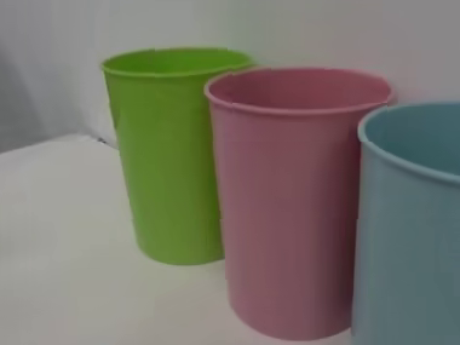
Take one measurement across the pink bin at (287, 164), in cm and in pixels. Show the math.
Actual size ≈ 26.8 cm
Opposite edges: (300, 68), (300, 339)
Size in the image = 339 − 68 = 271 px
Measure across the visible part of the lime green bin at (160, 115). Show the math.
Actual size ≈ 26.7 cm
Opposite edges: (177, 49), (177, 263)
Size in the image = 263 − 49 = 214 px
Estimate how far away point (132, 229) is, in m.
0.641
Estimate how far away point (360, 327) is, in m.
0.355
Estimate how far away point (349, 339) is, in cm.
45.3
